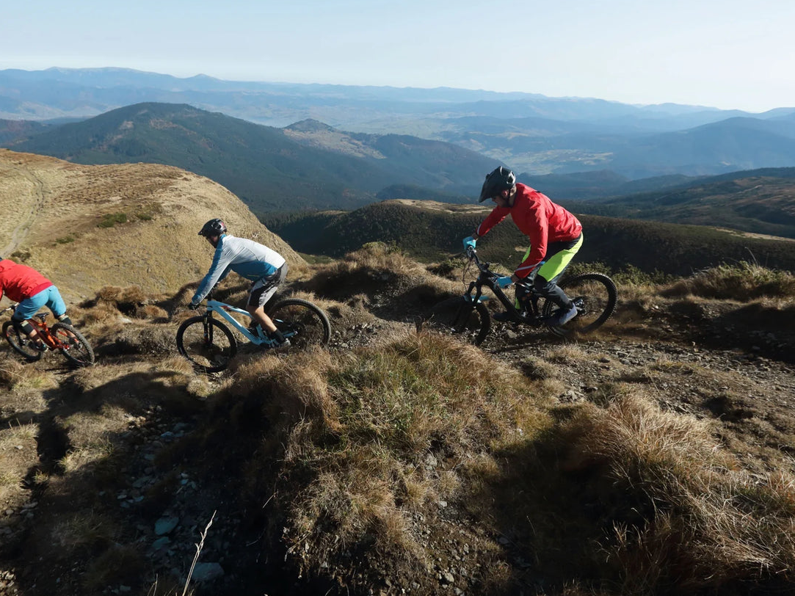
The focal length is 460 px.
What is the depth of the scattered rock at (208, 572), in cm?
435.5
